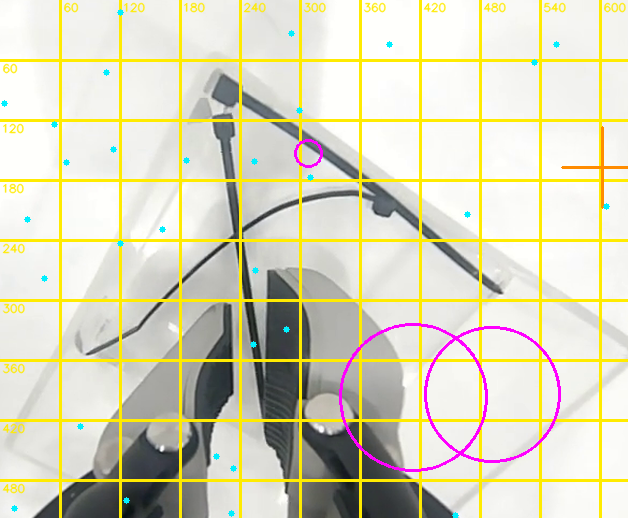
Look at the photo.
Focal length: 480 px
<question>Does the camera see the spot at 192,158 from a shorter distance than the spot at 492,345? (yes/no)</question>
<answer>Yes</answer>
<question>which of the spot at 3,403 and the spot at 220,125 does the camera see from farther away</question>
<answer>spot at 3,403</answer>
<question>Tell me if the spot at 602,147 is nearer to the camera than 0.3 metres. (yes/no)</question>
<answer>Yes</answer>
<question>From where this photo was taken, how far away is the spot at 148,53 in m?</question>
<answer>0.111</answer>
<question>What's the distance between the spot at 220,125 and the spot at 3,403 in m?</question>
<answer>0.113</answer>
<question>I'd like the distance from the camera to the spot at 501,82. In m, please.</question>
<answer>0.120</answer>
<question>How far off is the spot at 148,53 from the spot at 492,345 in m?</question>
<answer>0.119</answer>
